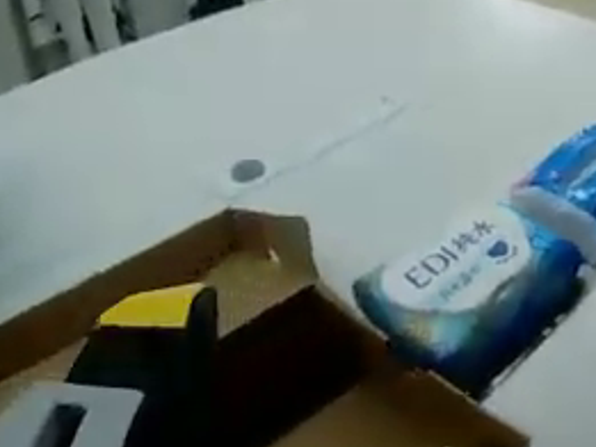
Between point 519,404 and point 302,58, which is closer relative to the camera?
point 519,404

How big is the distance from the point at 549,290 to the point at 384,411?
14.5cm

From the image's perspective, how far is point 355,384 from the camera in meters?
0.331

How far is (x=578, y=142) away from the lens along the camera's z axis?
1.274 feet

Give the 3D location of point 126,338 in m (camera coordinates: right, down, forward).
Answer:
(-0.037, 0.025, 0.096)

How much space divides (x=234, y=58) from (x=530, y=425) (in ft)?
2.342

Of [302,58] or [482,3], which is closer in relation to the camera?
[302,58]

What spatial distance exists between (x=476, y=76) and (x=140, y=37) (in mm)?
2799

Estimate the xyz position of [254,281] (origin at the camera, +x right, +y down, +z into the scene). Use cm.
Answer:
(-3.4, 4.4, 36.1)

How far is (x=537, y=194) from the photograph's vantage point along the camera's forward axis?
0.365 meters

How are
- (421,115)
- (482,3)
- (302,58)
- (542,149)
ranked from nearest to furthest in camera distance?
(542,149), (421,115), (302,58), (482,3)

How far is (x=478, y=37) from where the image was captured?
0.726 metres

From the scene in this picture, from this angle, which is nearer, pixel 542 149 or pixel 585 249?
pixel 585 249

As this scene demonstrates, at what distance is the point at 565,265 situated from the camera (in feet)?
1.026

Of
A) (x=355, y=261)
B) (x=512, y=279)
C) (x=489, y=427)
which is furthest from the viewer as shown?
(x=355, y=261)

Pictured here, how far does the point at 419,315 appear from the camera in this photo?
298 mm

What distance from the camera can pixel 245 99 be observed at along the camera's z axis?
0.678 meters

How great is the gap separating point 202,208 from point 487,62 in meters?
0.464

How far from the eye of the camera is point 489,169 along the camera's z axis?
0.472 metres

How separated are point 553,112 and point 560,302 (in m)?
0.306

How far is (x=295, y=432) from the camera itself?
0.314 meters

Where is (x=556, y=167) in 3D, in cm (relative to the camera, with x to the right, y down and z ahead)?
(22.1, -4.3, 37.4)

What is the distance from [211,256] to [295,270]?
4.76 inches
